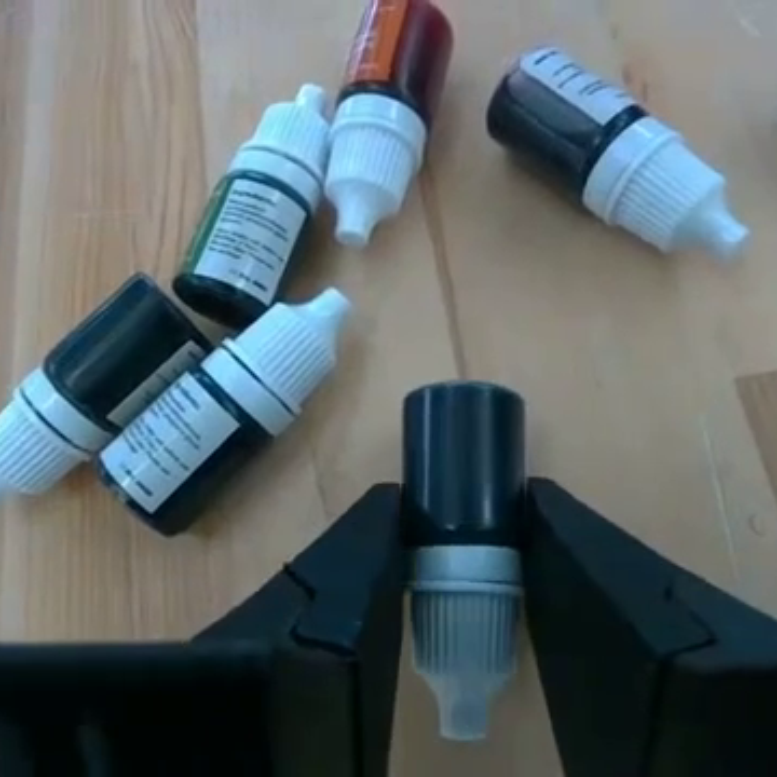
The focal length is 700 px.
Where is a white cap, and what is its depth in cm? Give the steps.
Pixel: (378, 126)
Opposite edges: (356, 247), (385, 99)
Span in the image = sqrt((385 - 356)**2 + (247 - 99)**2) = 151 px
Real span ~ 2.6 cm
Depth = focal length * real span / span in the image = 700 * 2.6 / 151 = 12.1 cm
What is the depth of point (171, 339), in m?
0.12
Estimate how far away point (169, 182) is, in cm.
14.9
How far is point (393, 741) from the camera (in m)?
0.10
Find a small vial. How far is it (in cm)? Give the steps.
Pixel: (564, 117)
Opposite edges: (505, 75), (742, 249)
Span in the image = sqrt((742 - 505)**2 + (249 - 75)**2) = 294 px
Real span ~ 4.9 cm
Depth = focal length * real span / span in the image = 700 * 4.9 / 294 = 11.7 cm
